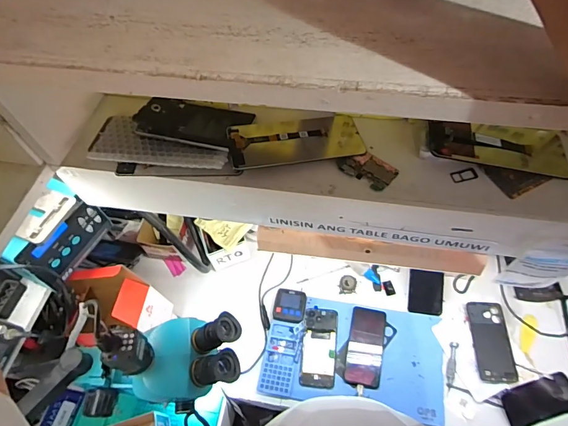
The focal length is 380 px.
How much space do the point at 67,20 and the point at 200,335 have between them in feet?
1.609

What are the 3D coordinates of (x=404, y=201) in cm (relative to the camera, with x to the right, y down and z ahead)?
(13.6, -1.3, 42.2)

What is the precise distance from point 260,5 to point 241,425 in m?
0.886

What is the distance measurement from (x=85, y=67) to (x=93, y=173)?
317 mm

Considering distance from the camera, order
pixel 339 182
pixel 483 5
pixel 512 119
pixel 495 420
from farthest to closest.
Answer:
pixel 495 420 > pixel 339 182 > pixel 483 5 > pixel 512 119

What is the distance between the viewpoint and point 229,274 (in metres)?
0.953

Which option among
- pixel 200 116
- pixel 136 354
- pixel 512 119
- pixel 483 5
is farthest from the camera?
pixel 136 354

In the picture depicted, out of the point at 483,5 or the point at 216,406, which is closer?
the point at 483,5

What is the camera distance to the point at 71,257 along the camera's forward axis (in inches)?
25.92

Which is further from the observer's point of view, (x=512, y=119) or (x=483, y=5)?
(x=483, y=5)

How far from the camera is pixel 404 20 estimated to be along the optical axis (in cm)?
23.1

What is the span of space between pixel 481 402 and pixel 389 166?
2.023 feet

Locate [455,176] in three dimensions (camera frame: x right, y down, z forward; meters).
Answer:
(0.202, -0.043, 0.437)

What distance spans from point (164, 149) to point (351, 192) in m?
0.234

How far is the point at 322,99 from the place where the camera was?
0.692ft

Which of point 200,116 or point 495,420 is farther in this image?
point 495,420

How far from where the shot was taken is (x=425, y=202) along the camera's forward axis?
0.416 meters

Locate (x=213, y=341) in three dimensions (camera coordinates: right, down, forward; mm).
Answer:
(-111, 203, 611)

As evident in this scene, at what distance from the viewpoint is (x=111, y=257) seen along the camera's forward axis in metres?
0.964

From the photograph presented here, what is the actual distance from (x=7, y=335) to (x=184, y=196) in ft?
1.127

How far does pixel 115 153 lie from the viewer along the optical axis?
0.476 meters

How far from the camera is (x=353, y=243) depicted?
51.4 cm

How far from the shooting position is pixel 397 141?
46.8 centimetres
